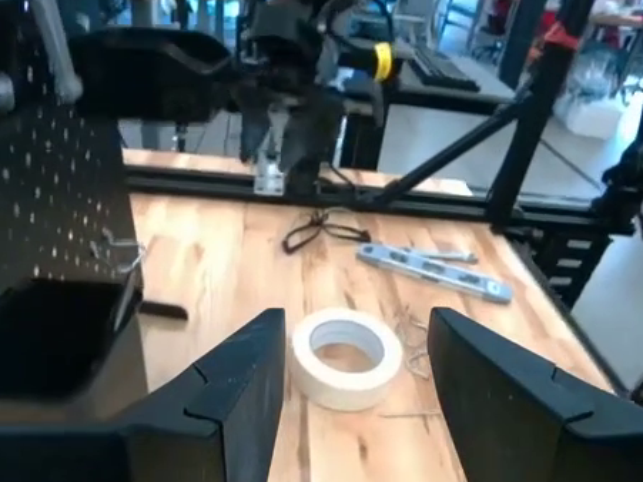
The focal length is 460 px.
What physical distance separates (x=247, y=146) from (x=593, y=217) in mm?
751

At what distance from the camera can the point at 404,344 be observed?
1.811ft

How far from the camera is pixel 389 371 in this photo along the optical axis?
18.21 inches

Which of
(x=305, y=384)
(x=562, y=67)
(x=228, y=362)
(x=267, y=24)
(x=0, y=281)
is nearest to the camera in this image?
(x=228, y=362)

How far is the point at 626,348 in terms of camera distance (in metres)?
1.902

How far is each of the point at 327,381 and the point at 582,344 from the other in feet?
1.218

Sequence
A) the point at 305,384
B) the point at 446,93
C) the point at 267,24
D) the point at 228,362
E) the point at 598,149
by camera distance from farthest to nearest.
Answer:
1. the point at 598,149
2. the point at 446,93
3. the point at 305,384
4. the point at 267,24
5. the point at 228,362

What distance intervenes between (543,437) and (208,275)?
578 millimetres

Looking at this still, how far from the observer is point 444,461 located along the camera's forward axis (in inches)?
16.79

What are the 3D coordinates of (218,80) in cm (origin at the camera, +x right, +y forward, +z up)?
(-7.2, 32.7, 11.3)

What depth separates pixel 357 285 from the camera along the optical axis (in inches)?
25.17

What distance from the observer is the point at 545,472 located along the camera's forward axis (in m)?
0.062

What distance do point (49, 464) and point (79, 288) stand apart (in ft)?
0.972

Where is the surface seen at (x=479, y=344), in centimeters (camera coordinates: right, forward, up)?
(2.9, 8.3, -1.9)

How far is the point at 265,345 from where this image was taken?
0.082 metres

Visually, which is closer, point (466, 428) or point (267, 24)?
point (466, 428)

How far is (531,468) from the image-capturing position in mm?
65

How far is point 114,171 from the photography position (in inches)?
16.28

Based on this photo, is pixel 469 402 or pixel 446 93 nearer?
pixel 469 402

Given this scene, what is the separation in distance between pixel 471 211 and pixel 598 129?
180.41 inches

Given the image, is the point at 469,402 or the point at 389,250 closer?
the point at 469,402

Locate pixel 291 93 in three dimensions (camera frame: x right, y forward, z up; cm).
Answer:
(-2.8, 43.2, 13.7)

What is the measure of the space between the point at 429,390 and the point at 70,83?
43.5cm
